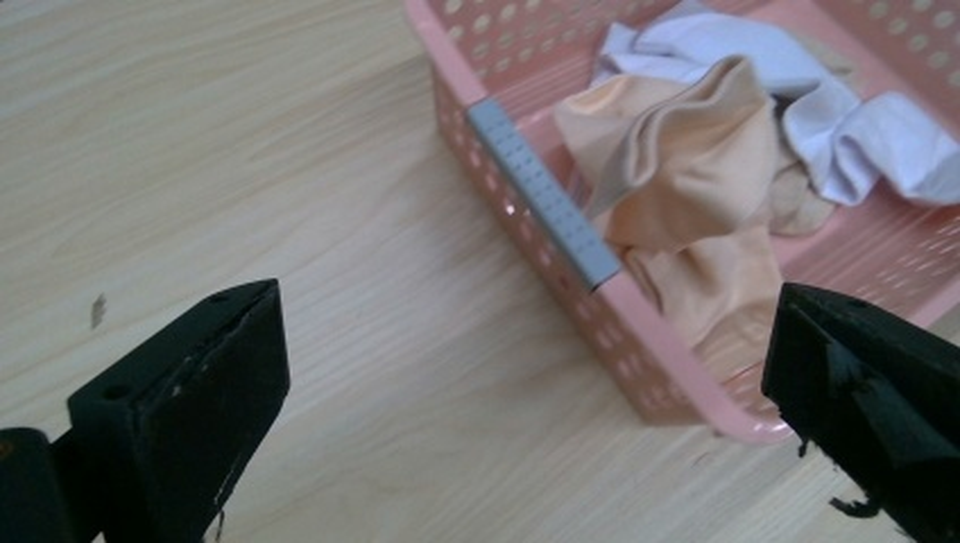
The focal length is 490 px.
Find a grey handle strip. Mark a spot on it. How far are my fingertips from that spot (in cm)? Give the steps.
Where the fingertips would meet: pixel (521, 304), depth: about 11.4 cm
Grey handle strip: pixel (578, 243), depth: about 16.0 cm
Ahead = object depth - fingertip depth = 16.0 - 11.4 = 4.6 cm
Right of the fingertips: about 2.2 cm
Down from the fingertips: about -1.7 cm
Straight-line distance = sqrt(ahead^2 + right^2 + down^2) = sqrt(4.6^2 + 2.2^2 + (-1.7)^2) = 5.4 cm
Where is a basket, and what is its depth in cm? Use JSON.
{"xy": [510, 50], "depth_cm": 25.8}
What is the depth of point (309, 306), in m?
0.232
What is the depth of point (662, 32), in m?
0.277
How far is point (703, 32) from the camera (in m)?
0.279
